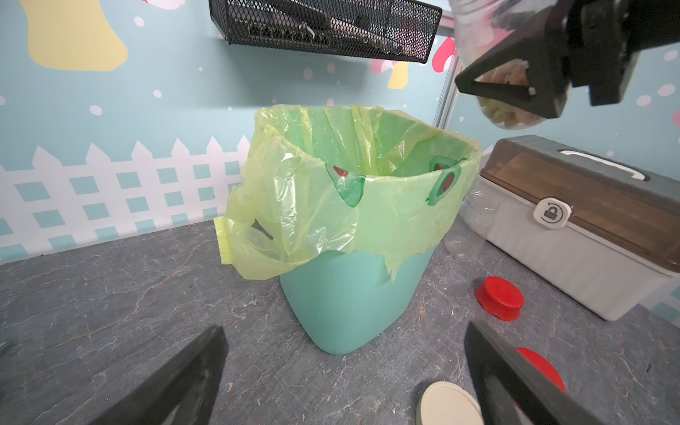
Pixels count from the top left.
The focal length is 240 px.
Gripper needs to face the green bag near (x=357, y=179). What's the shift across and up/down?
1 cm right / 3 cm up.
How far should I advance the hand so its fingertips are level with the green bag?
9 cm.
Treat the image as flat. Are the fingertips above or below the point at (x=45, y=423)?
Above.
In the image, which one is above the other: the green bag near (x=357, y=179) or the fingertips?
The green bag near (x=357, y=179).
